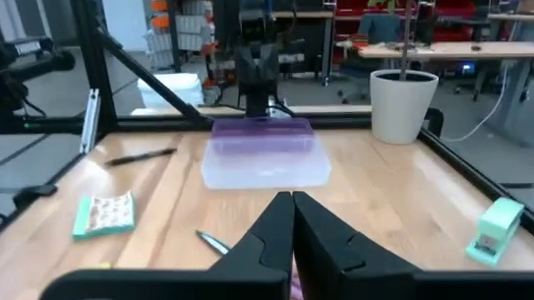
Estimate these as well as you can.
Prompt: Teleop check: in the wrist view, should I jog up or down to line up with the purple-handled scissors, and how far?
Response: 19.8 centimetres down

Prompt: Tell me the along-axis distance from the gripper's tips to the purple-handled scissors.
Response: 23.8 centimetres

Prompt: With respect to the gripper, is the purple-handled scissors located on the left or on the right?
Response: left

